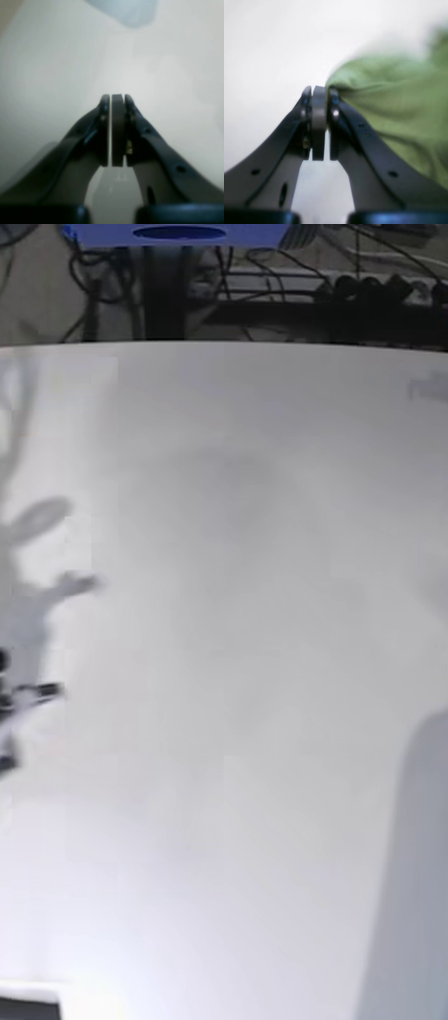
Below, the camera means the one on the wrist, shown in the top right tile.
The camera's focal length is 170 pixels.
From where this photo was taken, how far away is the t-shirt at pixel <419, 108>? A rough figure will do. approx. 181 mm
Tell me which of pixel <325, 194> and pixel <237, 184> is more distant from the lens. pixel <325, 194>
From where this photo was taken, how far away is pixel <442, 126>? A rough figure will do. approx. 185 mm
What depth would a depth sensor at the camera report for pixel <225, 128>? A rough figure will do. approx. 177 mm
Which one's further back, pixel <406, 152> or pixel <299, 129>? pixel <406, 152>
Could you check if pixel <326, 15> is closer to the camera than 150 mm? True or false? false
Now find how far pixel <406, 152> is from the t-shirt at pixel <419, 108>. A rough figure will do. approx. 47 mm
